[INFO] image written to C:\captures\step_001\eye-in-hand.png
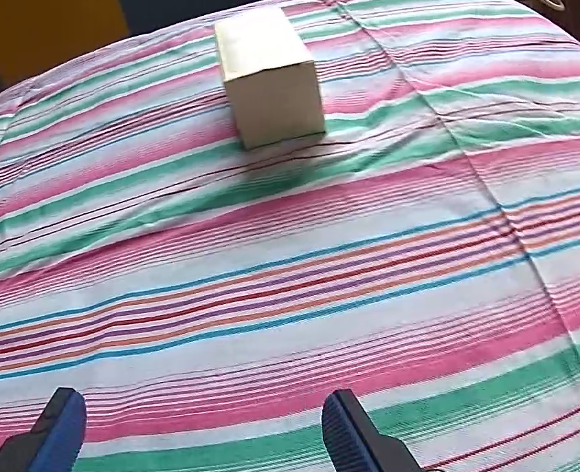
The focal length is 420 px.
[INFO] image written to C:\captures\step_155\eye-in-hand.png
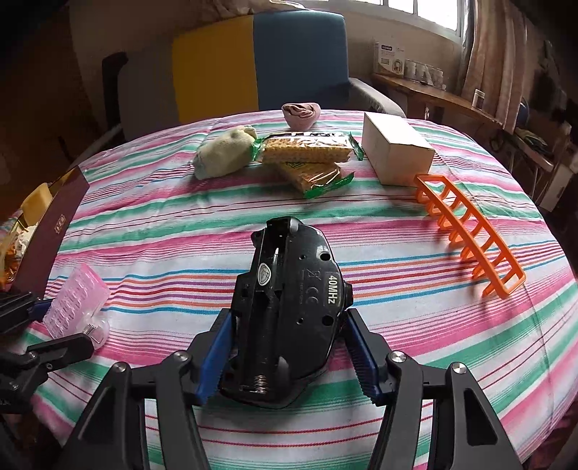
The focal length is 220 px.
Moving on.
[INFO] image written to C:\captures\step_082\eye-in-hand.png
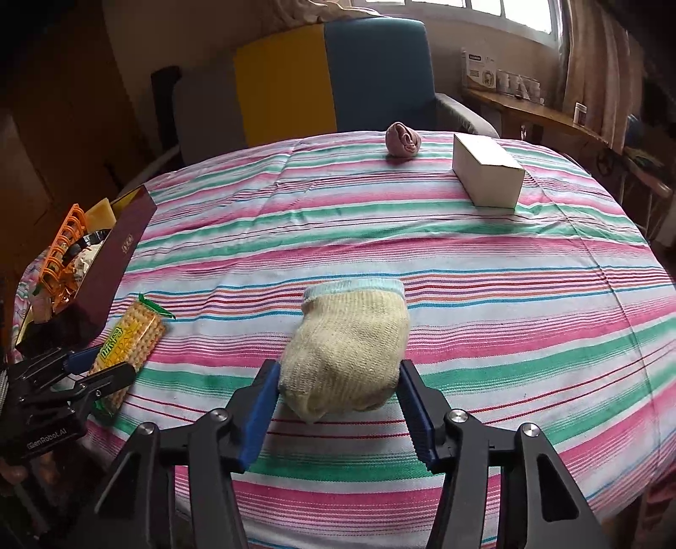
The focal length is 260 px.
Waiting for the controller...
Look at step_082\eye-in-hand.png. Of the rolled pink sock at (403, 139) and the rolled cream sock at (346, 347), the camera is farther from the rolled pink sock.
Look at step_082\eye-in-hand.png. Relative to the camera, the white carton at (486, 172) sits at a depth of 8 inches.
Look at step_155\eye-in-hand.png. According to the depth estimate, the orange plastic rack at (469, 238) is 5 inches from the camera.
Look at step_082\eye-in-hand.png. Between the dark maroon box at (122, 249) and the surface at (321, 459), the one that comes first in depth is the surface at (321, 459).
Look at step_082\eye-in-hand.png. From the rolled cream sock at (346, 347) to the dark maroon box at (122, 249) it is 13 inches.
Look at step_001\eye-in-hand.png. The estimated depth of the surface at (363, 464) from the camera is 3 inches.
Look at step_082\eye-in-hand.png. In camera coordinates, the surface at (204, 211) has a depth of 12 inches.
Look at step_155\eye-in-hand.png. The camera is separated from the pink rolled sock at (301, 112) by 10 inches.
